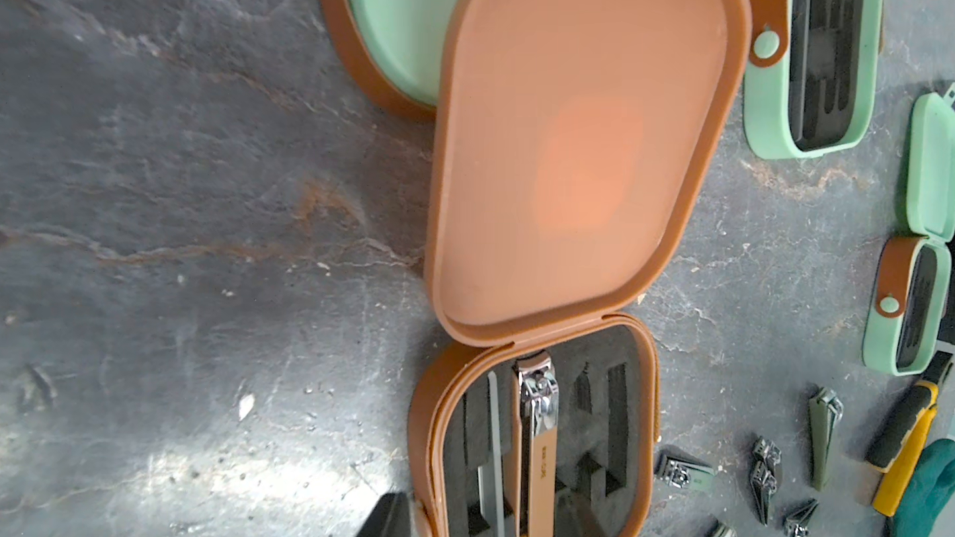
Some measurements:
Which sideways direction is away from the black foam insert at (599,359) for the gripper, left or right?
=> left
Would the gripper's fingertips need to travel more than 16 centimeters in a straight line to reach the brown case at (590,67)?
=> No
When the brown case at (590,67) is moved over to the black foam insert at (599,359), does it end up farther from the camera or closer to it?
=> farther
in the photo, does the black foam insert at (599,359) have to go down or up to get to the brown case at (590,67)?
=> up
